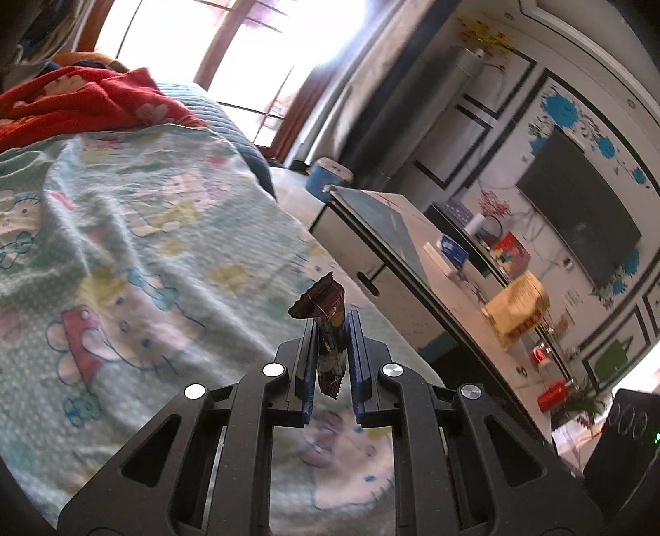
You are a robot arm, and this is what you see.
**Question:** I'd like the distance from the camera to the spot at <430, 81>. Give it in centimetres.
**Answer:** Roughly 165.8 cm

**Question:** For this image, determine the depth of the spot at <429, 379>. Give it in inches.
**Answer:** Roughly 9.3 in

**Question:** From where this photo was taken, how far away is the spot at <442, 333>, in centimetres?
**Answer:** Roughly 71.8 cm

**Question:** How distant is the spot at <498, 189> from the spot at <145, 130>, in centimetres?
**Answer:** Roughly 238.8 cm

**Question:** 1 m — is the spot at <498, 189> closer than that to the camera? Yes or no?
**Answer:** No

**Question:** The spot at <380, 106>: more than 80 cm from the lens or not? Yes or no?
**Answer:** Yes

